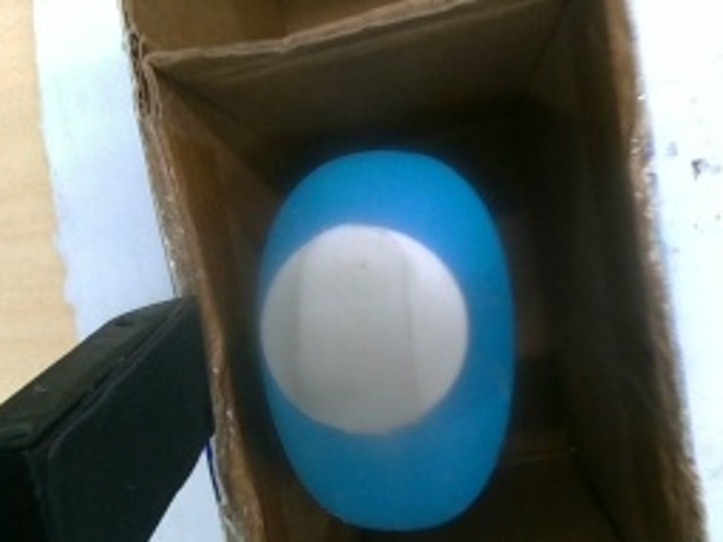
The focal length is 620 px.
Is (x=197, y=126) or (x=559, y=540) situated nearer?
(x=197, y=126)

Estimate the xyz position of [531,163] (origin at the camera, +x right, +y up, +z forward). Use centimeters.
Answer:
(6.9, 4.3, 24.2)

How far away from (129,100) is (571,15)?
23.6 cm

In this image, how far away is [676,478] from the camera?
11.9 centimetres

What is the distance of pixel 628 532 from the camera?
0.166m

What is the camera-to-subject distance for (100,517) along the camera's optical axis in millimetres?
70

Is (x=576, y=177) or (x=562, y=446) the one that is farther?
(x=562, y=446)

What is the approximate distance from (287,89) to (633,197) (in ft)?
0.279

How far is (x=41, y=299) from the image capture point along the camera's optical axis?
1.089ft

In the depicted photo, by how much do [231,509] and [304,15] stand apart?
22.9cm

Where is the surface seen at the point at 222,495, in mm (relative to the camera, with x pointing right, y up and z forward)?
(-30, -49, 136)

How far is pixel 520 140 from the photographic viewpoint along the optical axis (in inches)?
10.25

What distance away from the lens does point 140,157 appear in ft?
1.025

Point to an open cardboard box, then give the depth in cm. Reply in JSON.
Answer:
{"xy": [616, 225], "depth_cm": 13.3}

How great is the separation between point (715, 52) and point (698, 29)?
13 millimetres

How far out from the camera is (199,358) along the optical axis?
0.321 feet

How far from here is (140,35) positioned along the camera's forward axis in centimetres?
12.9

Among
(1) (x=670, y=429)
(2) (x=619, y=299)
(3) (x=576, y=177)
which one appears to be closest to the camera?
(1) (x=670, y=429)
